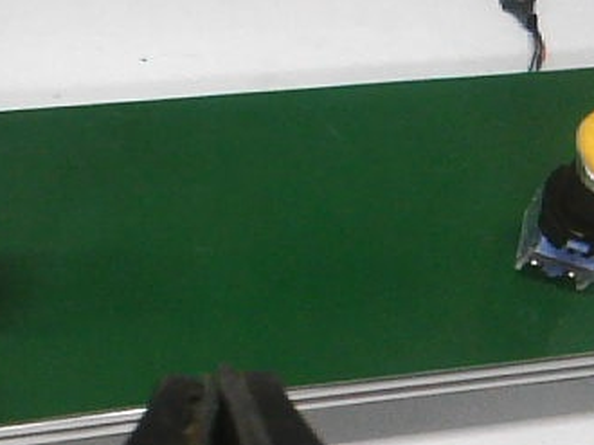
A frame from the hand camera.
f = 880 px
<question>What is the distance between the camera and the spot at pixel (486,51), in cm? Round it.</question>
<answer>Approx. 55 cm</answer>
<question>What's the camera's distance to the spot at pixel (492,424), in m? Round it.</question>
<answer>Approx. 0.42 m</answer>
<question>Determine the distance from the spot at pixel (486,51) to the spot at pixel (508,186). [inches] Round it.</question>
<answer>Approx. 7 in</answer>
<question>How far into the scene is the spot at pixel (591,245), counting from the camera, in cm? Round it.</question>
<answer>Approx. 35 cm</answer>
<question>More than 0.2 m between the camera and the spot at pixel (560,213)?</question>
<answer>Yes</answer>
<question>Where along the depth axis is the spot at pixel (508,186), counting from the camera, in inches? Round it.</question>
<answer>Approx. 16 in</answer>
